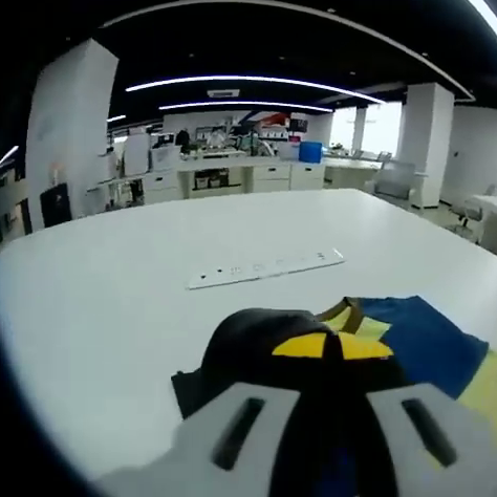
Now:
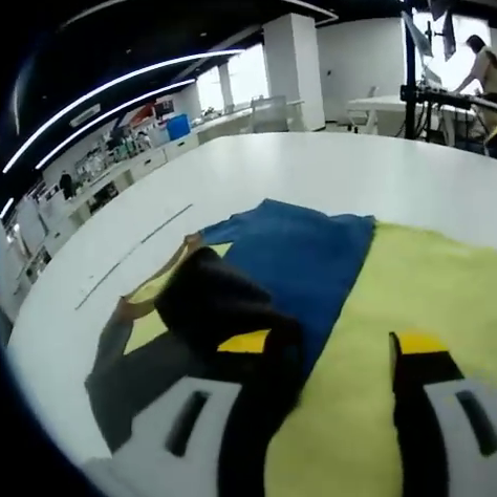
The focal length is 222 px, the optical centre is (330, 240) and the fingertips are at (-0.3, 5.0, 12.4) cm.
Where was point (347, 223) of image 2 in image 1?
[474, 344]
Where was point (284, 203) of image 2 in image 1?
[431, 307]
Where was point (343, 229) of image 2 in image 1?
[471, 347]
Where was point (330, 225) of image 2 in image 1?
[462, 340]
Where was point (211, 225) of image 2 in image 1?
[369, 298]
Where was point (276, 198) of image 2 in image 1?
[425, 298]
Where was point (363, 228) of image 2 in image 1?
[483, 351]
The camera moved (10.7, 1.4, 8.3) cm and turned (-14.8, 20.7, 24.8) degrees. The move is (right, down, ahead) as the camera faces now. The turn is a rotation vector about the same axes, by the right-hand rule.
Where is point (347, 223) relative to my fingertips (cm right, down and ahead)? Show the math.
Match in image 1: (474, 344)
Lens distortion: too large to triangulate
Estimated depth ~ 21.8 cm
Right of the camera = (x - centre x) * depth / focal length = (347 - 330) * 21.8 / 222 = 1.7 cm
Down from the camera = (y - centre y) * depth / focal length = (223 - 240) * 21.8 / 222 = -1.7 cm
From the fingertips = (right, down, depth) - fingertips = (1.7, -1.7, 21.8) - (-0.3, 5.0, 12.4) = (2.0, -6.7, 9.4) cm
Between the fingers? no
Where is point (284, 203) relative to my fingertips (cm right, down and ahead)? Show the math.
Match in image 1: (431, 307)
Lens distortion: too large to triangulate
Estimated depth ~ 26.9 cm
Right of the camera ~ -5.7 cm
Down from the camera ~ -4.6 cm
From the fingertips = (right, down, depth) - fingertips = (-5.7, -4.6, 26.9) - (-0.3, 5.0, 12.4) = (-5.4, -9.6, 14.5) cm
Between the fingers? no
